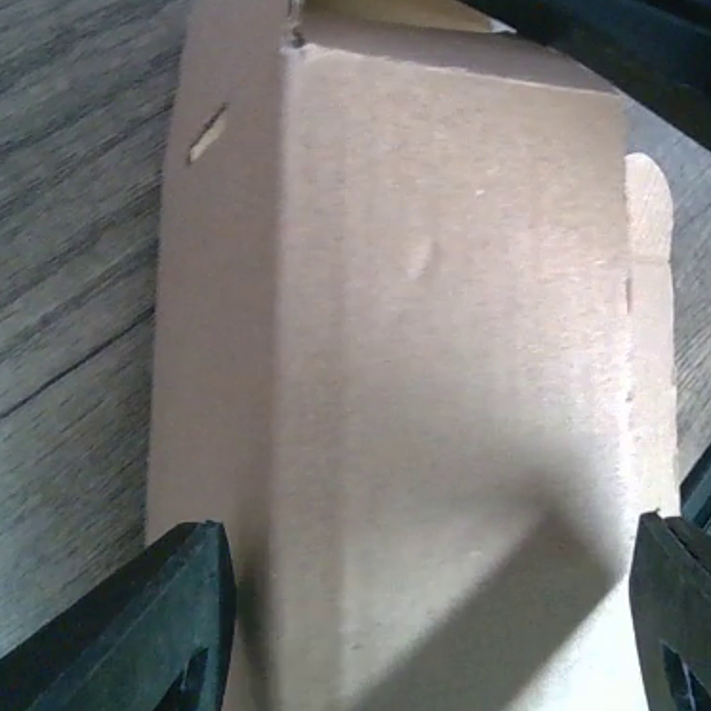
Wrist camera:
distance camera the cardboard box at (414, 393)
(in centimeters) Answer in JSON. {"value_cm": 9.5}
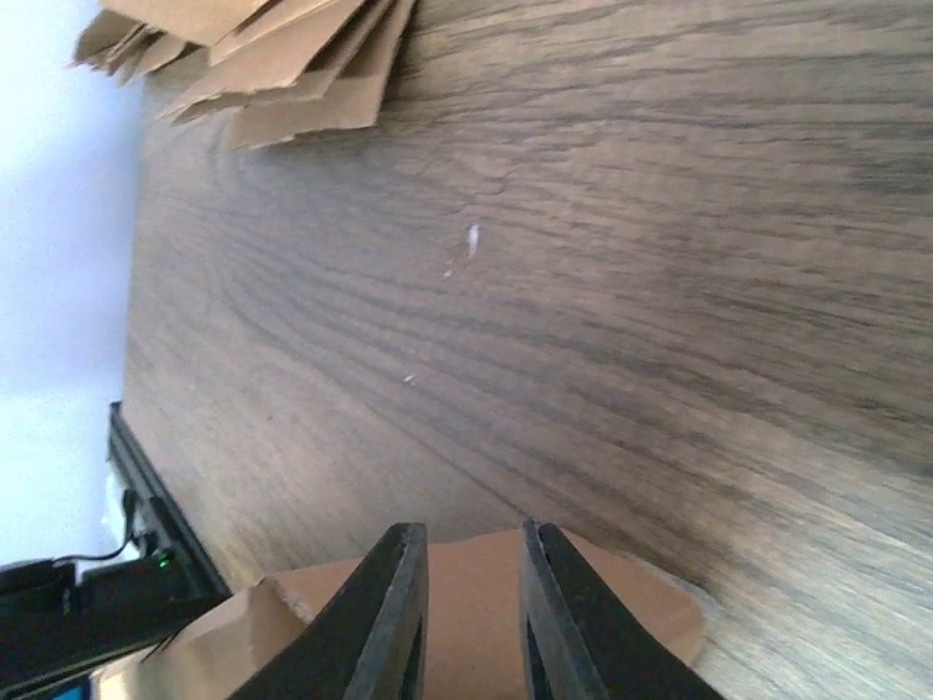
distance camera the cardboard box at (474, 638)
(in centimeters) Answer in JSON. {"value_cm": 11.7}
